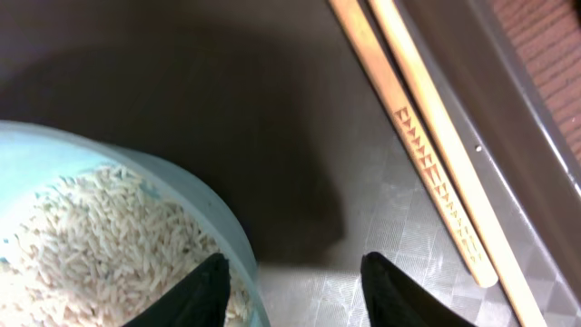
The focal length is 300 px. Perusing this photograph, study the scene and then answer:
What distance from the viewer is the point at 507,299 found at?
0.11 m

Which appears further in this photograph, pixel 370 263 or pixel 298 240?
pixel 298 240

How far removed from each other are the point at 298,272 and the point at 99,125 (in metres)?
0.09

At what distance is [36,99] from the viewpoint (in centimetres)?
10.7

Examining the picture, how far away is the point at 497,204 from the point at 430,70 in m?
0.05

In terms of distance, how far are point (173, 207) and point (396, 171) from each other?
83 mm

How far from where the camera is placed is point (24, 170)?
0.295ft

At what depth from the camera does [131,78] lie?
106mm

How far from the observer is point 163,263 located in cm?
10.9

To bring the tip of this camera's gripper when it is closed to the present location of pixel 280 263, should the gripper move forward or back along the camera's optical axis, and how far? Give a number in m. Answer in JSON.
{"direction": "forward", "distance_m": 0.018}

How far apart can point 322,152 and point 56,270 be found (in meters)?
0.11

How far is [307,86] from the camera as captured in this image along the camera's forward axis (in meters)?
0.10

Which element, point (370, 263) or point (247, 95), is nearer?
point (370, 263)

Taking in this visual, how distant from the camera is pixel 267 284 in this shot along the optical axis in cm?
11.5

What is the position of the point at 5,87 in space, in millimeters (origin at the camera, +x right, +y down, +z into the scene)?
(-105, -28, 107)

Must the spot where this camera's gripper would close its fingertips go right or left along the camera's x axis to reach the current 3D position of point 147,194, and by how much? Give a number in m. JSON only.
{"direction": "left", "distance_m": 0.053}

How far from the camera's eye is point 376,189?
0.11 m

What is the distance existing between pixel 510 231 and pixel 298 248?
79mm

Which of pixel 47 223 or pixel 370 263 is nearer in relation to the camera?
pixel 370 263

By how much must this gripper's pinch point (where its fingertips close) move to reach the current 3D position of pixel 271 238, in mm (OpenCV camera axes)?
(-7, -6, 17)

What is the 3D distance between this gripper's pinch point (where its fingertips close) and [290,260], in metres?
0.02

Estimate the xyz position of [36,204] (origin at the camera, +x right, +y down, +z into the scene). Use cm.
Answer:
(-9.0, 1.4, 10.2)

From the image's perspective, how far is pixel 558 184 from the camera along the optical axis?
102 mm

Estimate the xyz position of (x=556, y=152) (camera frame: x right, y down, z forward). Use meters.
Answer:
(0.092, -0.004, 0.102)

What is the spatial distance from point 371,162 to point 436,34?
0.157 ft
